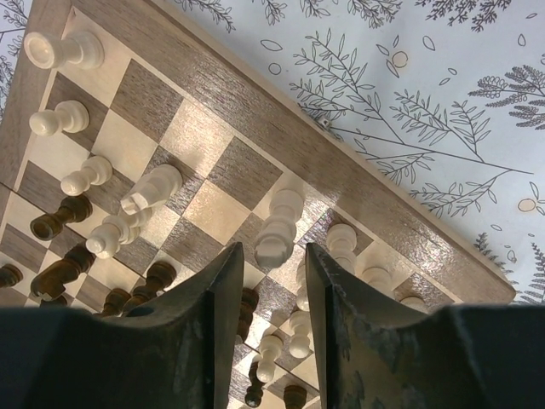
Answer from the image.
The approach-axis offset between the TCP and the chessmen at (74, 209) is four centimetres.
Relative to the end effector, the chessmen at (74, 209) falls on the left.
